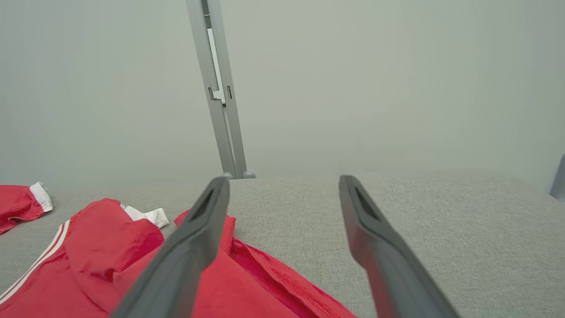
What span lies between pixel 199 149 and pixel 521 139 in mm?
898

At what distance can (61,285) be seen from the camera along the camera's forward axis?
0.930ft

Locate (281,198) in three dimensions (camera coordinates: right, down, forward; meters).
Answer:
(-0.002, 0.062, 0.424)

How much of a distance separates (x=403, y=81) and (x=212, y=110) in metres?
0.513

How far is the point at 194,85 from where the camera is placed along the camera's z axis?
0.746 m

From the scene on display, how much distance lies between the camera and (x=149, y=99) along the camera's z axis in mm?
766

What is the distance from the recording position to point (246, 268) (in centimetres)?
27.9

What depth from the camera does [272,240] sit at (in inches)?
12.98

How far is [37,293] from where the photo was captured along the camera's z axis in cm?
27.7

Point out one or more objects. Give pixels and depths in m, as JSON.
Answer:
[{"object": "garment", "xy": [45, 308], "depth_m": 0.260}]

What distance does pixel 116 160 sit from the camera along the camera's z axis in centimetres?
84.5

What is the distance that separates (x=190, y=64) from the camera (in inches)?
28.59

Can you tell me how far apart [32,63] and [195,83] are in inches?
18.87

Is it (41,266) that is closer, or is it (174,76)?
(41,266)

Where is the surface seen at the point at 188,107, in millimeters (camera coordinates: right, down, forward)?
(-266, -145, 769)

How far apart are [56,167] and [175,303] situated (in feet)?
3.530

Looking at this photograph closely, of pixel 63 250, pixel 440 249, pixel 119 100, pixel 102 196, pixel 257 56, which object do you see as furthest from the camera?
pixel 119 100

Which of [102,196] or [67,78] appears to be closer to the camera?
[102,196]
